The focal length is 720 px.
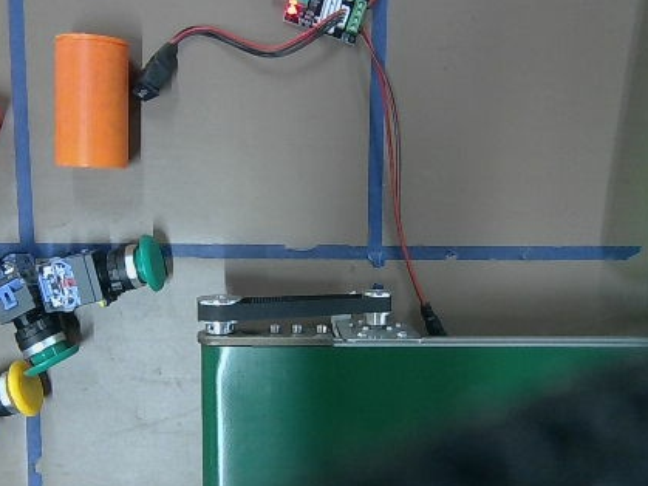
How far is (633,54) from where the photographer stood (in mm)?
502

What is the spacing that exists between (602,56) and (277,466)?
1.136 ft

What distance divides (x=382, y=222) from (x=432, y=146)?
6.1 centimetres

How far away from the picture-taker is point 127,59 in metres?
0.465

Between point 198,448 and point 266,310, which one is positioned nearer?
point 266,310

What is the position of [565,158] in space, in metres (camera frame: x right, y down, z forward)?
(0.165, -0.058, 0.504)

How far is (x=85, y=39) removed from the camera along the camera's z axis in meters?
0.442

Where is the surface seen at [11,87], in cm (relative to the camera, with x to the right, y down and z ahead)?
(-21.0, -10.5, 47.8)

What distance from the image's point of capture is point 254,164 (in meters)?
0.490

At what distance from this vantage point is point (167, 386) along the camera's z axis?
50.0cm

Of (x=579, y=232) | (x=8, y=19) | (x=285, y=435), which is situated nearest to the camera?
(x=285, y=435)

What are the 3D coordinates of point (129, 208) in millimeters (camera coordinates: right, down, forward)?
(-134, -24, 489)

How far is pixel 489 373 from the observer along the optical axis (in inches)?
17.20

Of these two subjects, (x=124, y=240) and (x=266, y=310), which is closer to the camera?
(x=266, y=310)

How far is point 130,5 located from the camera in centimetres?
47.7

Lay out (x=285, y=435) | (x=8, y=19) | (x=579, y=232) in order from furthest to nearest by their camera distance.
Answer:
(x=579, y=232) → (x=8, y=19) → (x=285, y=435)

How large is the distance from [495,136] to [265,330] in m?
0.207

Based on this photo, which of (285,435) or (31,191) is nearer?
(285,435)

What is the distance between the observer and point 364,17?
48.5 cm

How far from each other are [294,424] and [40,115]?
267 mm

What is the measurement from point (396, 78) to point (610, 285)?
20.8 cm

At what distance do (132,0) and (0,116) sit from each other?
0.118m

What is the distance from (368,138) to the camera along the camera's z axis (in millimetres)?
493
